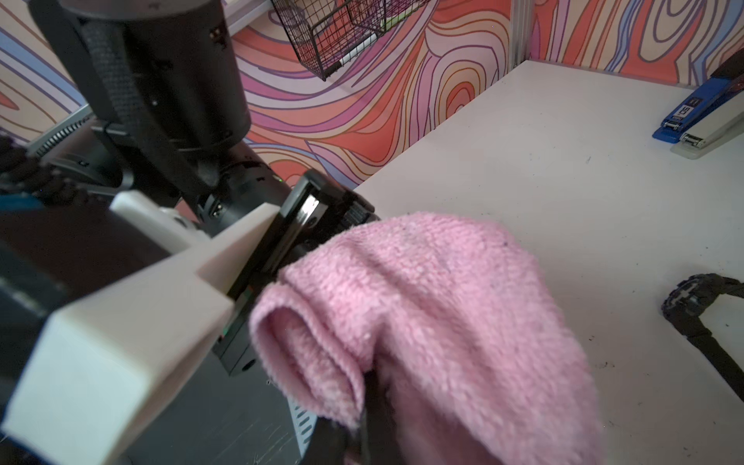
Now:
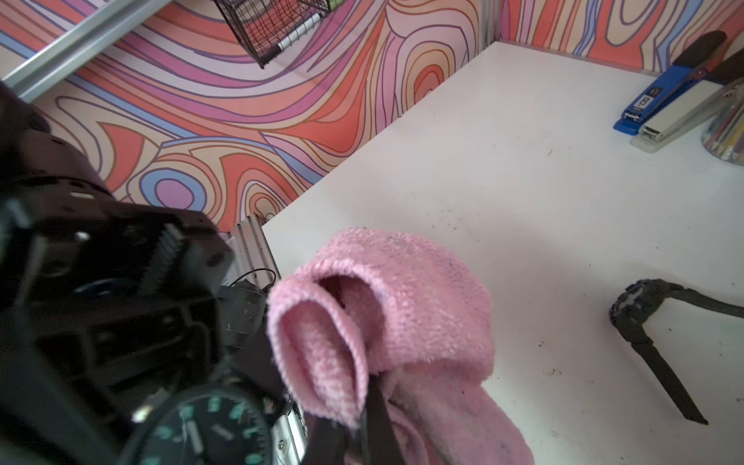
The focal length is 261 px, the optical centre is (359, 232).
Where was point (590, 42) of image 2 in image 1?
[623, 59]
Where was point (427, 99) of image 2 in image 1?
[459, 114]
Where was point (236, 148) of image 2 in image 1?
[284, 155]
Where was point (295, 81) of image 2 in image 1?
[340, 96]
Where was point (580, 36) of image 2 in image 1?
[612, 53]
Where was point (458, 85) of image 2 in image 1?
[490, 100]
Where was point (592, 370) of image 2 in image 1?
[647, 363]
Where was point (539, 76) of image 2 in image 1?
[572, 91]
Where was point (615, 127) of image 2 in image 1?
[654, 136]
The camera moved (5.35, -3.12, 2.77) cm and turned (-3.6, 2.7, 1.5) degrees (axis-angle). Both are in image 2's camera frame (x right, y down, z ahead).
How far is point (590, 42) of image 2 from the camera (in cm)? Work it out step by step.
In image 1: (623, 59)
Lens distortion: small, but non-square pixels can throw off triangulation
Depth ≈ 50.8 cm
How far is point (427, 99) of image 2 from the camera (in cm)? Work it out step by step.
In image 1: (459, 114)
Lens distortion: small, but non-square pixels can throw off triangulation
Depth ≈ 62.3 cm
